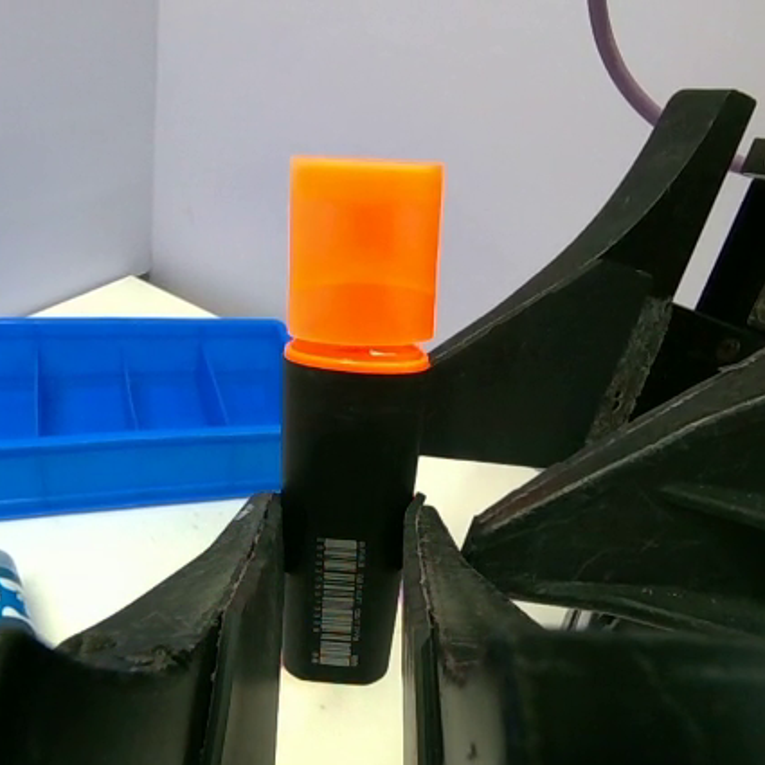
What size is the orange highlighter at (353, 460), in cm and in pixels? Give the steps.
Actual size: about 10.3 cm
Opposite edges: (342, 683), (368, 161)
Size in pixels = sqrt((368 - 342)^2 + (683 - 161)^2) = 523 px
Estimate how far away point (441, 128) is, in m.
0.731
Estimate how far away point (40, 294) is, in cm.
85.4
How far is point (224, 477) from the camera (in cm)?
65.5
